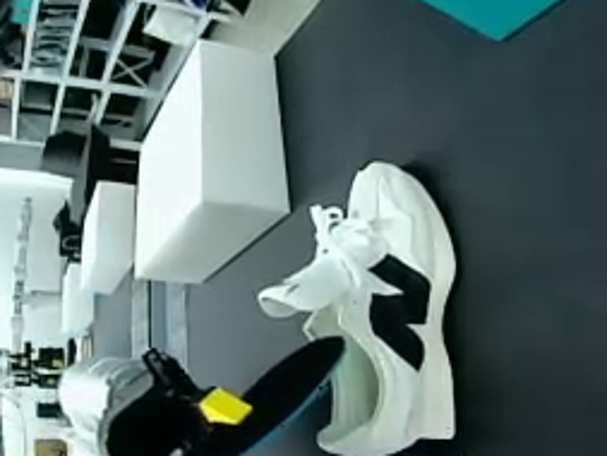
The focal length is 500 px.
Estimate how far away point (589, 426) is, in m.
0.315
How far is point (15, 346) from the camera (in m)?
3.760
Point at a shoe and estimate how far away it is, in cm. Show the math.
Position in the image: (377, 282)
Edge pixels: (265, 310), (442, 310)
Size in pixels = 442 - 265 = 177 px
Actual size ≈ 16.3 cm
Distance = focal length · actual size / size in pixels = 500 · 16.3 / 177 = 46.0 cm
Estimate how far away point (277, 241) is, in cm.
76.8
